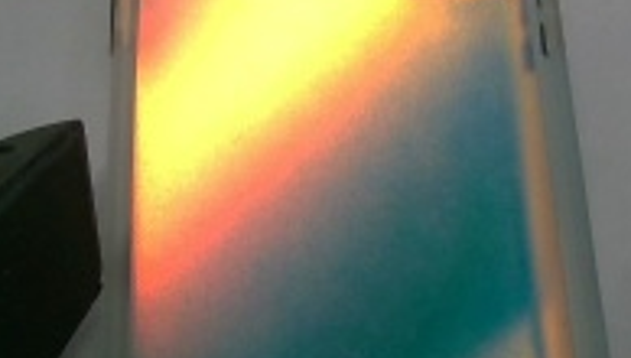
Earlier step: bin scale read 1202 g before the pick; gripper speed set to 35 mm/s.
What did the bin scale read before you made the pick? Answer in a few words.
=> 1202 g
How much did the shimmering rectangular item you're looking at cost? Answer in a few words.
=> Can't tell from the photo.
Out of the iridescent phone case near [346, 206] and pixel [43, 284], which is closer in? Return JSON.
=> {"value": "pixel [43, 284]"}
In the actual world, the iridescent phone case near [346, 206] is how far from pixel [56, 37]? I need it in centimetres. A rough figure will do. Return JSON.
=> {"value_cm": 5}
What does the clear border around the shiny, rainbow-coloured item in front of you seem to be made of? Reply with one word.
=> Plastic
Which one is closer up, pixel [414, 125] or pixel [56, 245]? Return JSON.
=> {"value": "pixel [56, 245]"}
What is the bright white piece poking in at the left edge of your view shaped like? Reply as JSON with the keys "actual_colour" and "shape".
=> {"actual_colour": "black, not white", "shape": "angular block"}
